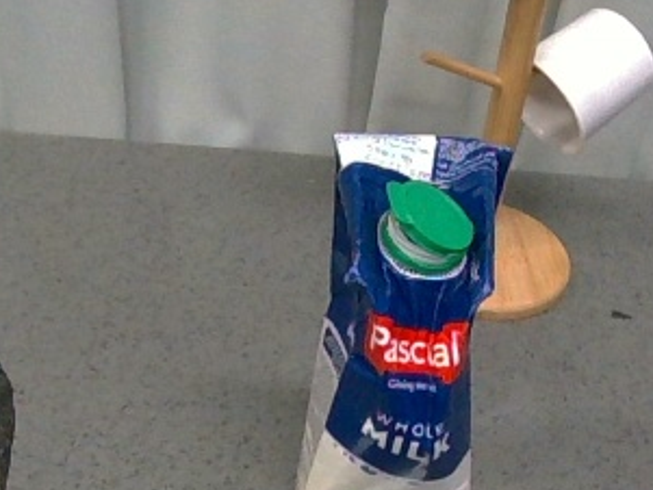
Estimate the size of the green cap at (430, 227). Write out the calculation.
True size ≈ 3.0 cm
Edges: (385, 222), (473, 232)
Size in the image = √((473 - 385)² + (232 - 222)²) = 89 px
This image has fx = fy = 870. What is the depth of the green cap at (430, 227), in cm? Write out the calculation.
Depth = focal length · true size / size in the image = 870 · 3.0 / 89 = 29.3 cm
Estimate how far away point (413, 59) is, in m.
0.66
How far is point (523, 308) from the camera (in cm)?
55.6
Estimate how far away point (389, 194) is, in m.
0.29
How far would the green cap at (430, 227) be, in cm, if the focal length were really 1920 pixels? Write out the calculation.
Depth = focal length · true size / size in the image = 1920 · 3.0 / 89 = 64.7 cm
